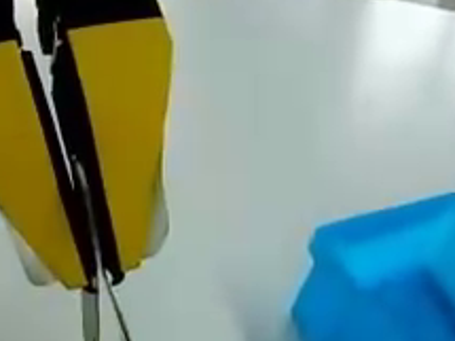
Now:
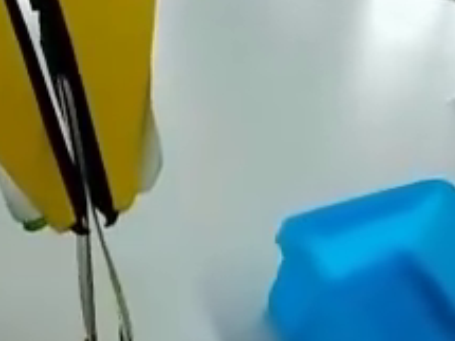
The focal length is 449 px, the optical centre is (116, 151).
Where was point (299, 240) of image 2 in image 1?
[328, 248]
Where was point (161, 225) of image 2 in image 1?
[183, 227]
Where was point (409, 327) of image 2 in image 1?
[427, 337]
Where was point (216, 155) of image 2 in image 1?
[236, 159]
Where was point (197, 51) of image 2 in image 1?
[214, 53]
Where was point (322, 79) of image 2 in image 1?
[337, 87]
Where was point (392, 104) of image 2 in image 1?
[405, 116]
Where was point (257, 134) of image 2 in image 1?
[275, 139]
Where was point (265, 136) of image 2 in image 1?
[283, 142]
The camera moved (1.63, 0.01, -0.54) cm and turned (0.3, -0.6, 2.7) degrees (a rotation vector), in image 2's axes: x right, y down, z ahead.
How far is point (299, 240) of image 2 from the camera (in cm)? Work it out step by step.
In image 1: (328, 248)
Lens distortion: too large to triangulate
Estimated depth ≈ 16.8 cm
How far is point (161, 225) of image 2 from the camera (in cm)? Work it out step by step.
In image 1: (183, 227)
Lens distortion: small
Without the rotation = (183, 227) rotated by (-0.3, 0.6, -2.7) degrees = (191, 226)
Disparity in x = 191 − 161 = 30 px
Pixels from centre = 191 − 116 = 75 px
Depth = (focal length × move right − pixels from centre × move ahead) ÷ disparity = (449 × 1.63 − 75 × (-0.54)) ÷ 30 = (731.87 − (-40.5)) ÷ 30 = 772.37 ÷ 30 = 25.7 cm
